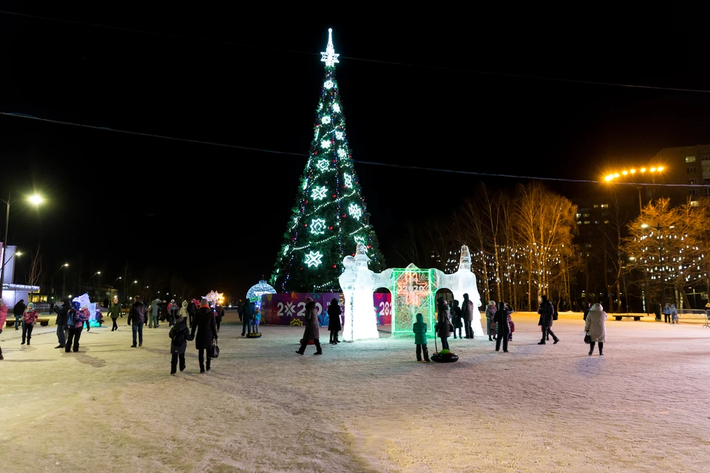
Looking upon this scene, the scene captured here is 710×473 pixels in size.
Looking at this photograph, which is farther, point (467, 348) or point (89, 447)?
point (467, 348)

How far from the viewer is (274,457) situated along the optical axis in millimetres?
4875

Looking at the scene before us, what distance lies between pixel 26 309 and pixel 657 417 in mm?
19133

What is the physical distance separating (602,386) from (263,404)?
6.14 metres

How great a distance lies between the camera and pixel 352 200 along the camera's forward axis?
29953 millimetres

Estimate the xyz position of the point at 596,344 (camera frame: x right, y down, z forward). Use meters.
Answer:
(8.40, 3.77, 16.25)

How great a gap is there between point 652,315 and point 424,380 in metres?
37.9

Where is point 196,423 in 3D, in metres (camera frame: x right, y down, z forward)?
(-2.11, 2.48, 6.20)

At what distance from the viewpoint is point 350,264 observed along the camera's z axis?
18609mm

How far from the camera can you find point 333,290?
98.6ft

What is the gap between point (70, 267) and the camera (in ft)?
251

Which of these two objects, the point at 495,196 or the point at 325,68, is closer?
the point at 325,68

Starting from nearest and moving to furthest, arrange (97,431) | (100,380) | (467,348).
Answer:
(97,431), (100,380), (467,348)

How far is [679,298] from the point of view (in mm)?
48938

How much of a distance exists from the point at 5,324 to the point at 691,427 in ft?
111

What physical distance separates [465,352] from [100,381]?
990 centimetres

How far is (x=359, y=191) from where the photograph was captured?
30.6m

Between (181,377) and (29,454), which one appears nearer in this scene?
(29,454)

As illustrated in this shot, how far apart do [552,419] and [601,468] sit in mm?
1898

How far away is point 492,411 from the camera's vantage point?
6852mm

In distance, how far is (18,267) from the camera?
208 ft

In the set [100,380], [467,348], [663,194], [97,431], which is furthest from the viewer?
[663,194]

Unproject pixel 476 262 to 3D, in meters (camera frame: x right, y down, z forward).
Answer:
(11.47, 2.47, 44.03)
